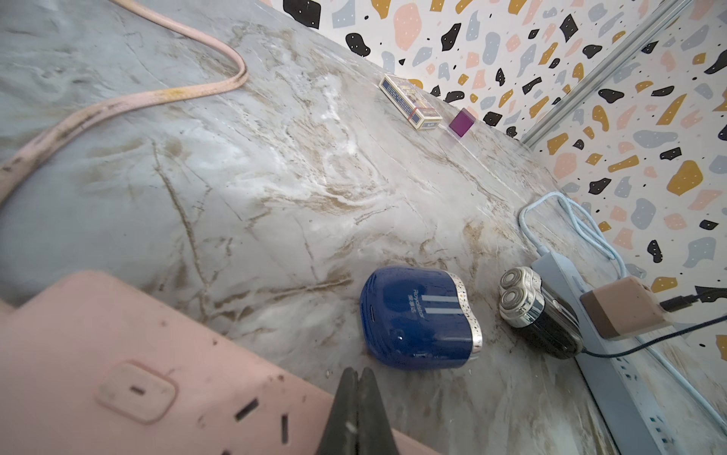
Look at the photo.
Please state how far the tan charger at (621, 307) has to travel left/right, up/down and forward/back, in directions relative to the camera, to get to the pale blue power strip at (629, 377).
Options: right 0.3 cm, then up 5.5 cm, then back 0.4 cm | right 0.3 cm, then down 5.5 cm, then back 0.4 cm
right 0.3 cm, then down 5.5 cm, then back 0.4 cm
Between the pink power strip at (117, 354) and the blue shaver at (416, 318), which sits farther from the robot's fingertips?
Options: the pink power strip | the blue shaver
the pink power strip
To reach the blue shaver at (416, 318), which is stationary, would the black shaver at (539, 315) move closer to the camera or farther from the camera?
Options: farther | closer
closer
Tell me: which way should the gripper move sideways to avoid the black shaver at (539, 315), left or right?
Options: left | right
left
